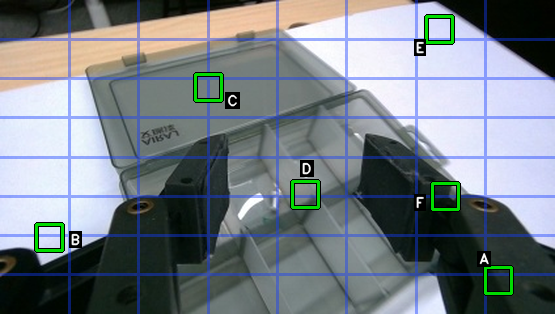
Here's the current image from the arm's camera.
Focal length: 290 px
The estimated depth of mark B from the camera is 0.17 metres.
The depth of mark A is 0.05 metres.
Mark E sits 0.40 metres from the camera.
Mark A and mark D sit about 0.13 metres from each other.
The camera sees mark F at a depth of 0.08 metres.
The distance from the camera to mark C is 0.26 metres.
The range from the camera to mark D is 0.18 metres.
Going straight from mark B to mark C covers 0.16 metres.
